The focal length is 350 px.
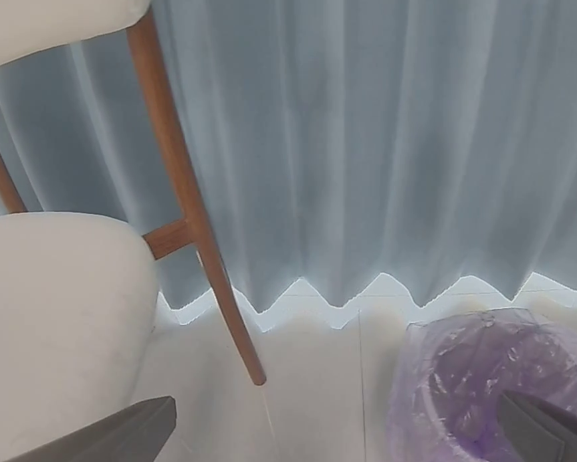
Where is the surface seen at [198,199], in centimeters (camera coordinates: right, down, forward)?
(-9.8, -3.4, 37.7)

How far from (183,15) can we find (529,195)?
65.8 centimetres

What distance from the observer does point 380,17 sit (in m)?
0.423

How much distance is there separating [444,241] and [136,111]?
57.2cm

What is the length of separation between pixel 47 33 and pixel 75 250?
0.603 feet

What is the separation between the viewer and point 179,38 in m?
0.438

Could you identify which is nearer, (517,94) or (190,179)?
(190,179)

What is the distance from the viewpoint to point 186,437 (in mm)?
566

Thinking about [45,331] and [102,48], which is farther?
[102,48]

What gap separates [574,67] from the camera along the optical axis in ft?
1.318

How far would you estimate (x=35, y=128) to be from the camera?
515 millimetres

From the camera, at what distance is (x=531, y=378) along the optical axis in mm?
390

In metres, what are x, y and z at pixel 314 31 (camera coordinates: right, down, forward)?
(0.031, -0.272, 0.433)

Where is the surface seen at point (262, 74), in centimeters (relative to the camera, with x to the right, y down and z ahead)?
(-4.3, -23.5, 49.7)

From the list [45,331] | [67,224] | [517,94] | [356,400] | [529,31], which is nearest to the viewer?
[45,331]

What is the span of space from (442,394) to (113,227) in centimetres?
40.5

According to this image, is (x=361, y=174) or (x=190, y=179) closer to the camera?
(x=190, y=179)

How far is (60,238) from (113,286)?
117 mm

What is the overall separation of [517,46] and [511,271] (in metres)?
0.464

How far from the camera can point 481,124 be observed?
48.3cm

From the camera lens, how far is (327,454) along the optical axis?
51.8 centimetres

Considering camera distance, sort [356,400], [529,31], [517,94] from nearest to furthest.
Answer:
[529,31] → [517,94] → [356,400]

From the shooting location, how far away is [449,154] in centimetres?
49.0
